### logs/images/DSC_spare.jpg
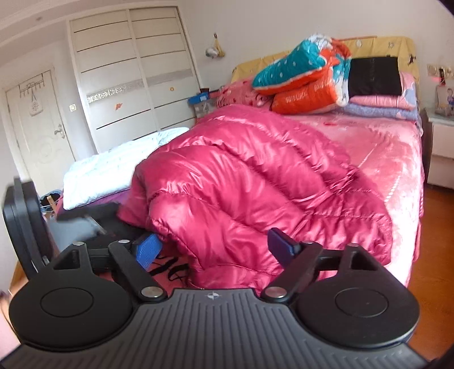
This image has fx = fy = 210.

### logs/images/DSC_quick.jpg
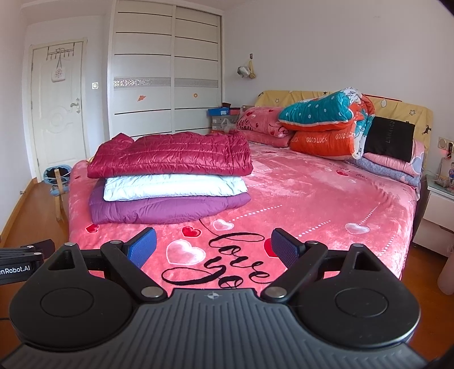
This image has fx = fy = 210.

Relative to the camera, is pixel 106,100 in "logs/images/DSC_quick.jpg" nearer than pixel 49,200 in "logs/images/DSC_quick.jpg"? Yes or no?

no

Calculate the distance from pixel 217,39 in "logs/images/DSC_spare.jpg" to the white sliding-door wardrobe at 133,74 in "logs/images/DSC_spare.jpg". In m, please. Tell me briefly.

1.12 m

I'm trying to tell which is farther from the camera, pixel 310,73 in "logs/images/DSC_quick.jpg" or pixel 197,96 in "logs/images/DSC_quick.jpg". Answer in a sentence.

That's pixel 197,96 in "logs/images/DSC_quick.jpg".

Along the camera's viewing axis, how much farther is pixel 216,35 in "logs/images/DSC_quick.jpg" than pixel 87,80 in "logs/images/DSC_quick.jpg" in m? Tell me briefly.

Estimated 0.47 m.

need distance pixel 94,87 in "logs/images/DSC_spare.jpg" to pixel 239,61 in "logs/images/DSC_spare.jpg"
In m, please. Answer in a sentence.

It's about 1.74 m.

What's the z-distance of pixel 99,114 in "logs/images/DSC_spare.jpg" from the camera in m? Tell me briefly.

Approximately 2.08 m.

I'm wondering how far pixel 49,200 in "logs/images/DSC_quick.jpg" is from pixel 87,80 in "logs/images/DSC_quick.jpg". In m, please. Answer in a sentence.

The distance is about 1.60 m.

